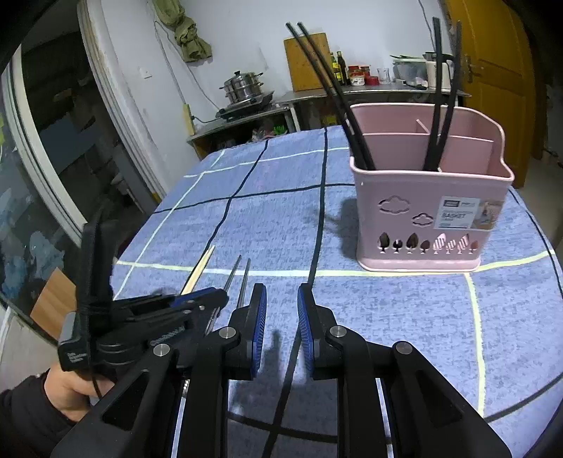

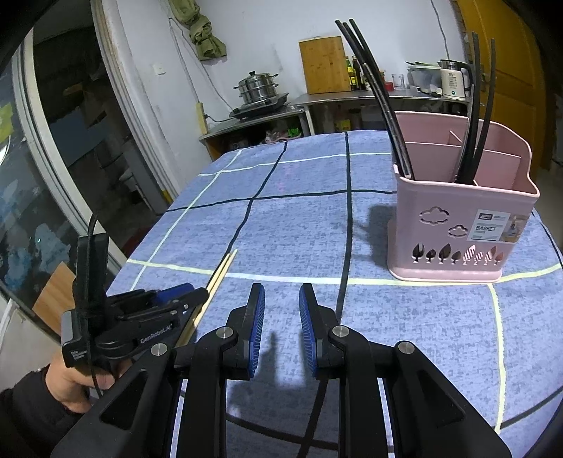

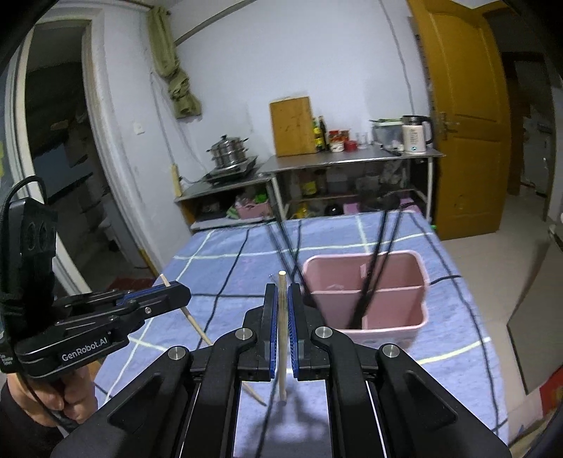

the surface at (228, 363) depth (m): 0.06
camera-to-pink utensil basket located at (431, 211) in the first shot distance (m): 0.14
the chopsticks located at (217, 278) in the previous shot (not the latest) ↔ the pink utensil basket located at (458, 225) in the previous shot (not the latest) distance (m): 0.26
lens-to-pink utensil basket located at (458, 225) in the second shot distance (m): 0.13
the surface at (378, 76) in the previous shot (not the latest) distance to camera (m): 0.12
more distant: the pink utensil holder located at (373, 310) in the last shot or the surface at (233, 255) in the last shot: surface at (233, 255) in the last shot
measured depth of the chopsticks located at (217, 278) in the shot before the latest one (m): 0.26
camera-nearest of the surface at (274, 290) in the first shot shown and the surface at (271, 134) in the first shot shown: surface at (274, 290) in the first shot shown
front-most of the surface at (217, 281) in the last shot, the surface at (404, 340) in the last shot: surface at (404, 340) in the last shot
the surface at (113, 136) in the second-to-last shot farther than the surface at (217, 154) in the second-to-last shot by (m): 0.59
